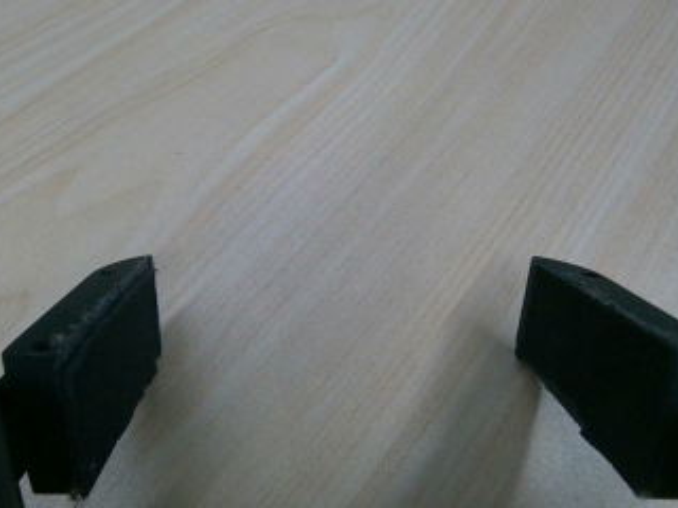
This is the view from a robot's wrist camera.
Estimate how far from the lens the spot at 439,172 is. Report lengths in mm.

The depth is 129 millimeters.

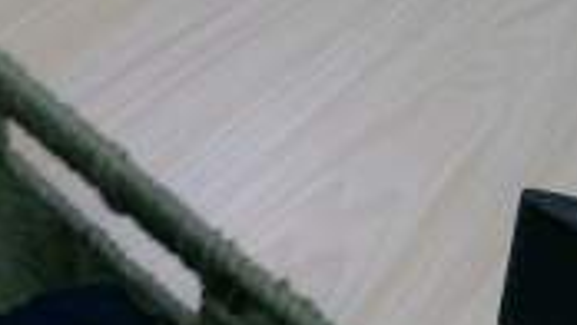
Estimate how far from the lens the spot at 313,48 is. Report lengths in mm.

The depth is 374 millimeters.

